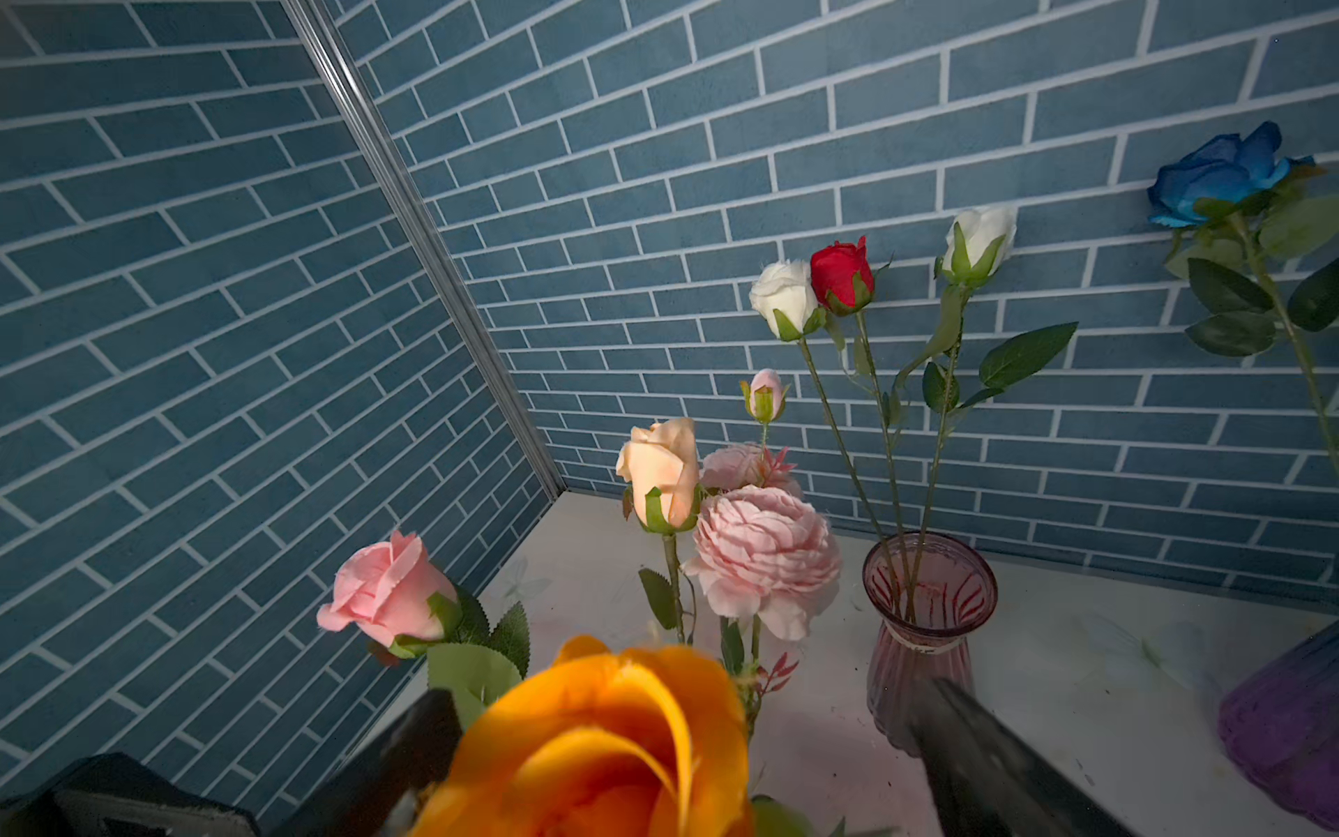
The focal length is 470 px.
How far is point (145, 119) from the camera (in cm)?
49.9
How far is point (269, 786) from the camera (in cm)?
62.1
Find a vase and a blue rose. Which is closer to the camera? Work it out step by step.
Vase: pixel (923, 646), depth: about 39.5 cm
Blue rose: pixel (1229, 169), depth: about 30.8 cm
Comparison: 30.8 < 39.5
Answer: blue rose
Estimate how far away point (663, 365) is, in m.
0.72
